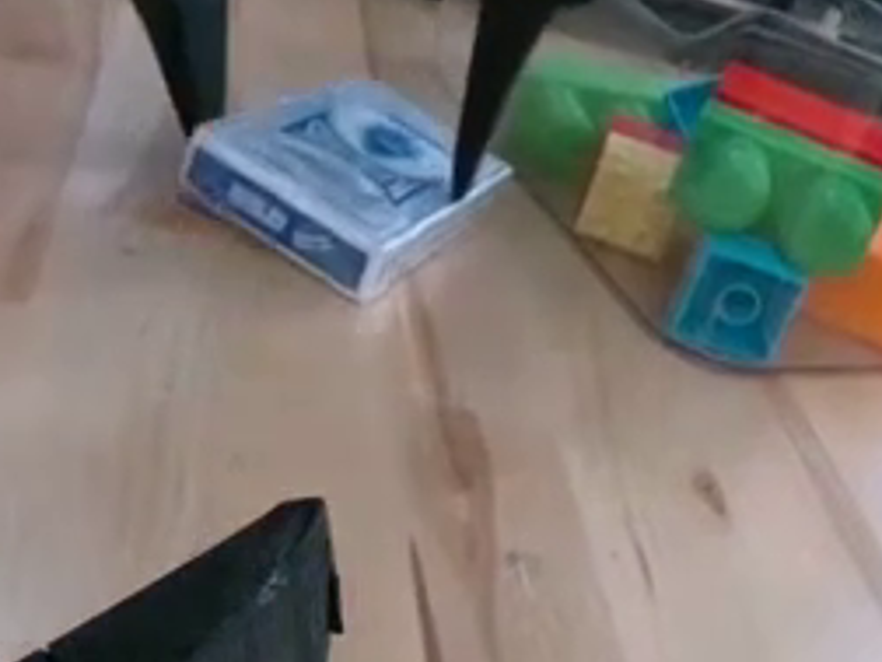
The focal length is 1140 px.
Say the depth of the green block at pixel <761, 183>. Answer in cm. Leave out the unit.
34.4

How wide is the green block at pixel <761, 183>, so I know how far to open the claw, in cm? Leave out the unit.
3.3

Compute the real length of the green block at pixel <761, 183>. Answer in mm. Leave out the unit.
62

